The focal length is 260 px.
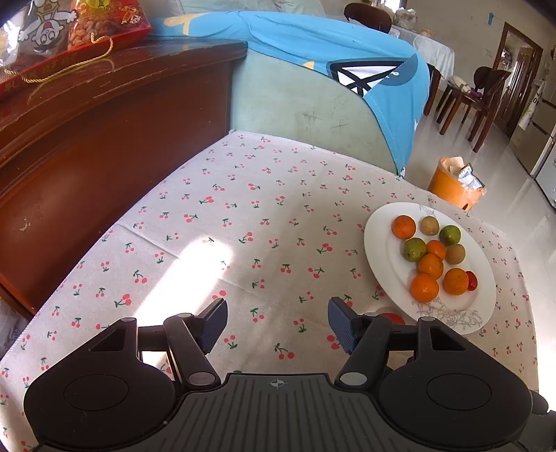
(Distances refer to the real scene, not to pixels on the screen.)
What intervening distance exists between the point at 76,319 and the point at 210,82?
14.26 inches

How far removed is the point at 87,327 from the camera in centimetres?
18.3

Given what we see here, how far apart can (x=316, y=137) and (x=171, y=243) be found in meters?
0.295

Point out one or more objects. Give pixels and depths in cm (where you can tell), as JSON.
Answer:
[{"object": "dark wooden cabinet", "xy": [87, 138], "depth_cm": 19.1}, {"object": "loose tomato", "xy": [392, 316]}, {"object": "plate", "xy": [382, 243], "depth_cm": 29.4}, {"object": "orange bin", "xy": [455, 187], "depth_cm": 66.7}]

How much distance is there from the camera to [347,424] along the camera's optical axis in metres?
0.044

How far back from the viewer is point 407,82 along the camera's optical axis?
0.965 feet

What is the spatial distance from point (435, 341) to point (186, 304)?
201 mm

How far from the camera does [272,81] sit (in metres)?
0.374

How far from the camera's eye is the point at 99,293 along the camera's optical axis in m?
0.207

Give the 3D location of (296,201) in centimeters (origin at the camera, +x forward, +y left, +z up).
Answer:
(33.4, -2.1, 5.1)

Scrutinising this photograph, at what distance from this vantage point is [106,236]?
0.249 meters

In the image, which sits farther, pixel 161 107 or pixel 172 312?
pixel 161 107

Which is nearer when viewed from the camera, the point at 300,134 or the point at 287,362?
the point at 287,362

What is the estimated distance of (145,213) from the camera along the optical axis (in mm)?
278

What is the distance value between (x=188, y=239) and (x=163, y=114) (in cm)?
16.9

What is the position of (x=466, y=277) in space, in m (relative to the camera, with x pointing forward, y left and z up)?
(0.244, -0.217, -0.043)

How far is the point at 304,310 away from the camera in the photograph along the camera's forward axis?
23.5 cm
